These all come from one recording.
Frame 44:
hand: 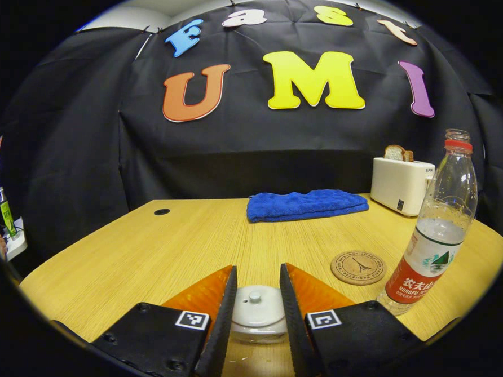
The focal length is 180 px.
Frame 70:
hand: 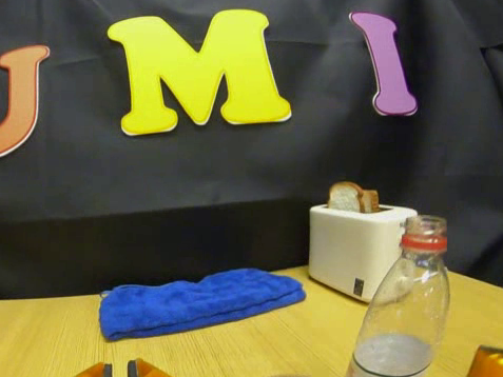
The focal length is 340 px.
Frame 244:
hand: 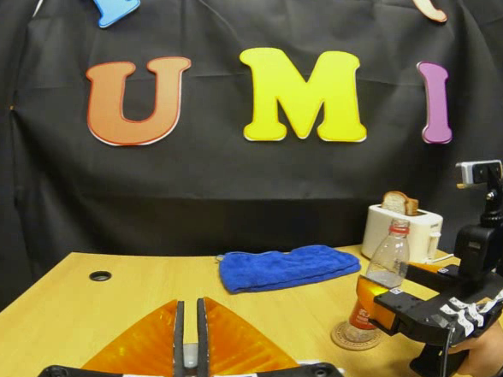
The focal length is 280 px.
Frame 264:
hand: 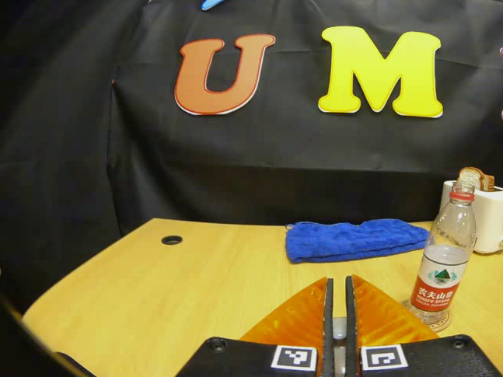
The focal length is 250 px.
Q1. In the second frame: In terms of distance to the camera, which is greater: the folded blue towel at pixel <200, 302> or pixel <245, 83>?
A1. Pixel <245, 83>

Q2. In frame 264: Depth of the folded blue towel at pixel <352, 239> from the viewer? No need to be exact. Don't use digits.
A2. Fifty centimetres

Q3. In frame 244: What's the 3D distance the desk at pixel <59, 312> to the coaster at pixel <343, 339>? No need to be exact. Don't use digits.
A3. Forty-nine centimetres

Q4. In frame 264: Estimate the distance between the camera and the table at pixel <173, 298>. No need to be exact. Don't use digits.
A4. Thirty-six centimetres

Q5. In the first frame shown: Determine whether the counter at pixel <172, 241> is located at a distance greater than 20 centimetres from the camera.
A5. Yep

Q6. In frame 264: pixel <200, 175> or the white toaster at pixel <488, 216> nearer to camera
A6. The white toaster at pixel <488, 216>

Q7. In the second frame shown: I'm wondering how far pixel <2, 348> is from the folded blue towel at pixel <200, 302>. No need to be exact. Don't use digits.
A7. Thirty-one centimetres

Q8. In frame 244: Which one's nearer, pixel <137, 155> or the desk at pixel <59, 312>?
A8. The desk at pixel <59, 312>

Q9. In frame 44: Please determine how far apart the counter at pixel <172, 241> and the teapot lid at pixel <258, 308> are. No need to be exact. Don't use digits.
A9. Thirty-one centimetres

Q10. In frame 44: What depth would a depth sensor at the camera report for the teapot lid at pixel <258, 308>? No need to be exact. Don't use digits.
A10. Nine centimetres

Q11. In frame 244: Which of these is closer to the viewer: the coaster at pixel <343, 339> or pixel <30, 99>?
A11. The coaster at pixel <343, 339>

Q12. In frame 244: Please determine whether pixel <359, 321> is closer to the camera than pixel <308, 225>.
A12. Yep

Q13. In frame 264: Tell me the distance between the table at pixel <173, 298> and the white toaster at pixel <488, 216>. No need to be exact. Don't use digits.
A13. Sixty-two centimetres

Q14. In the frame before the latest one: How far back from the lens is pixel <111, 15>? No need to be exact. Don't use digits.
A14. Sixty-six centimetres

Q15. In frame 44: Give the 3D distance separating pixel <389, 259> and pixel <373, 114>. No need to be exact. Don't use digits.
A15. Fifty-four centimetres

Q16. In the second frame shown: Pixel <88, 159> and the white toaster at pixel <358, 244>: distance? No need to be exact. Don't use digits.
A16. Fifty-one centimetres

